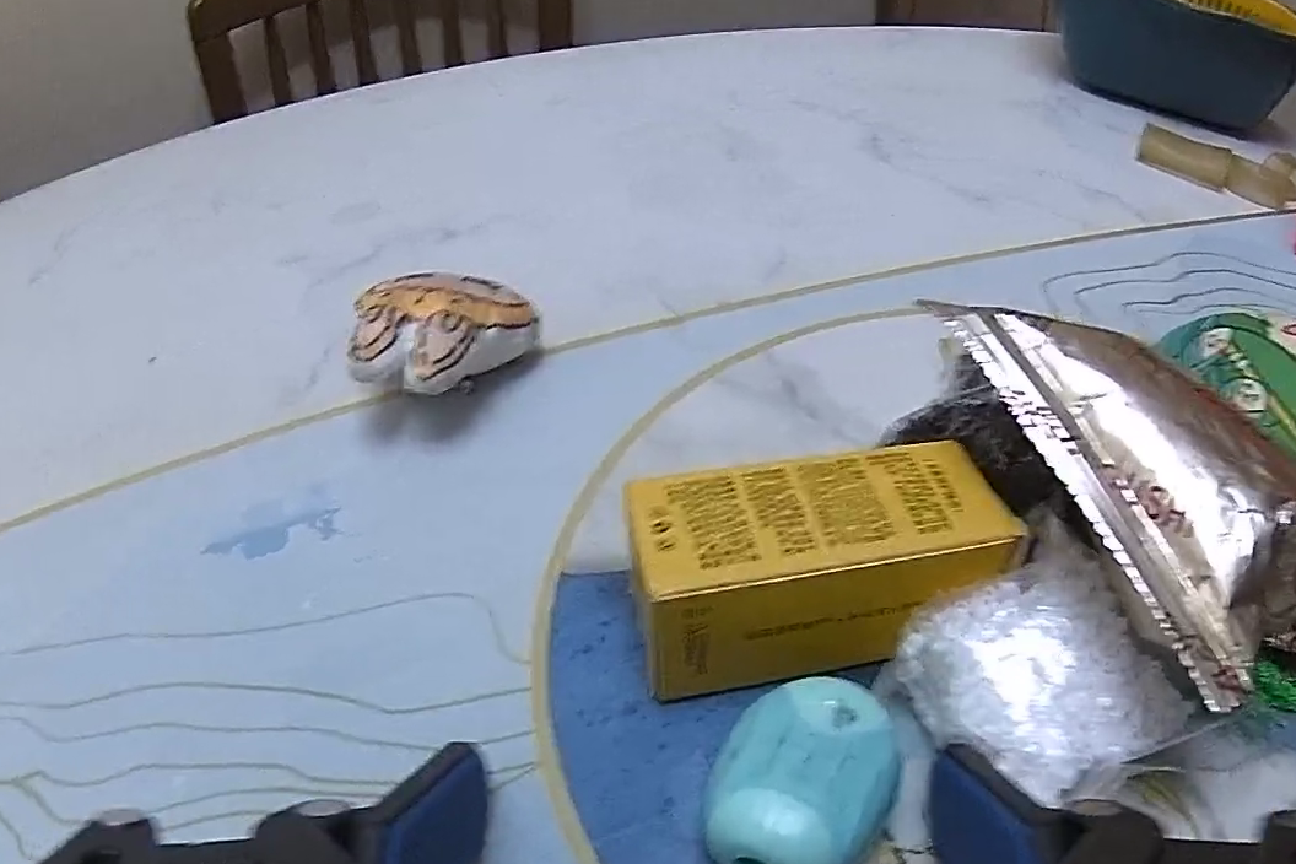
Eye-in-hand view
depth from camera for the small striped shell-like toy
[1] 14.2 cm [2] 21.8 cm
2
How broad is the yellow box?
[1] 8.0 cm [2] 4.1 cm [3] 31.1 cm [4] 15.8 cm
2
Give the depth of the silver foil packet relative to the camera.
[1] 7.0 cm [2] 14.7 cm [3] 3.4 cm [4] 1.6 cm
2
